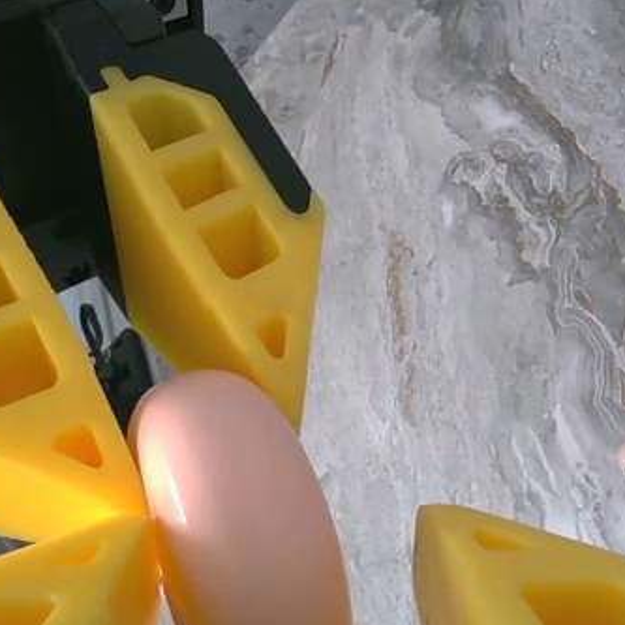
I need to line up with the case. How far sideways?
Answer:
left: 0.2 inches
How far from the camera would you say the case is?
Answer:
3.1 inches
